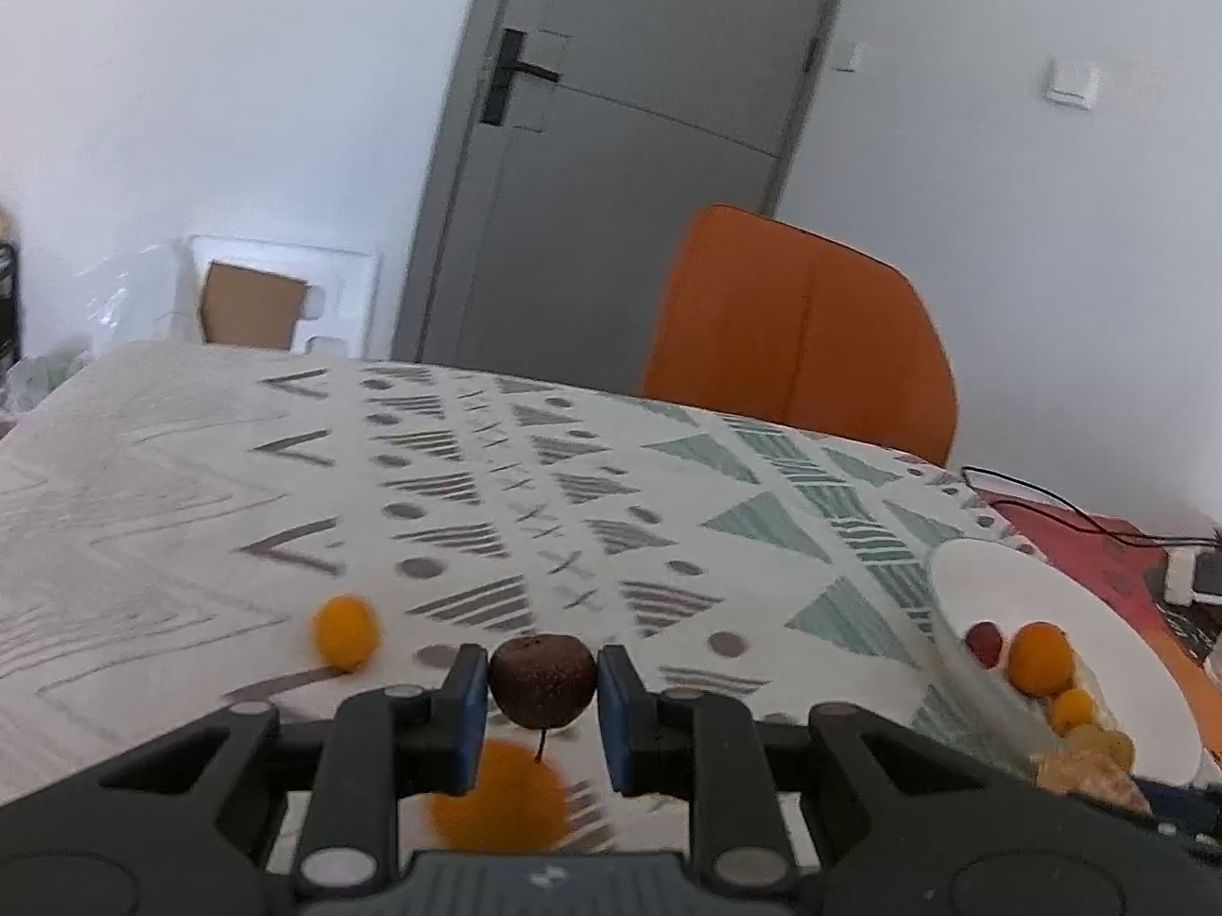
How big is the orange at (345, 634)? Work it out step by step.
Physical size ≈ 2.5 cm
Edge pixels: (336, 597), (354, 669)
Size in pixels = sqrt((354 - 336)^2 + (669 - 597)^2) = 74 px
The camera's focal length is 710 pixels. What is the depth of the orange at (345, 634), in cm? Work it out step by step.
Distance = focal length * physical size / size in pixels = 710 * 2.5 / 74 = 24.0 cm
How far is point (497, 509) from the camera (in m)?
0.34
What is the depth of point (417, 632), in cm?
25.2
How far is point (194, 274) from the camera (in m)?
1.41
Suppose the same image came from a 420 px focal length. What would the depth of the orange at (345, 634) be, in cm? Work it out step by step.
Distance = focal length * physical size / size in pixels = 420 * 2.5 / 74 = 14.2 cm
